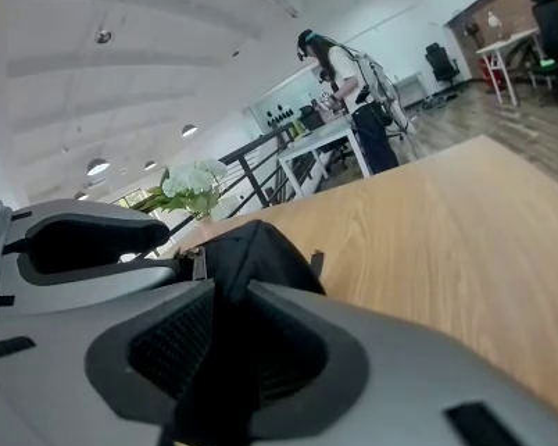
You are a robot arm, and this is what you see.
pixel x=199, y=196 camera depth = 46.0 cm
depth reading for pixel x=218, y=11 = 256.5 cm
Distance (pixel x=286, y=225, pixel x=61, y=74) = 414.2 cm
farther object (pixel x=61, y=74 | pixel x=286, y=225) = pixel x=61, y=74
